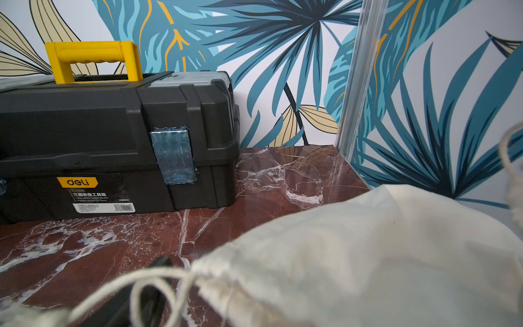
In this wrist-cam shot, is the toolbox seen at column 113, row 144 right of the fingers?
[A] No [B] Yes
A
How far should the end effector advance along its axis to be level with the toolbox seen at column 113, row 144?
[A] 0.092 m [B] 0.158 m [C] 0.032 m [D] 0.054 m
B
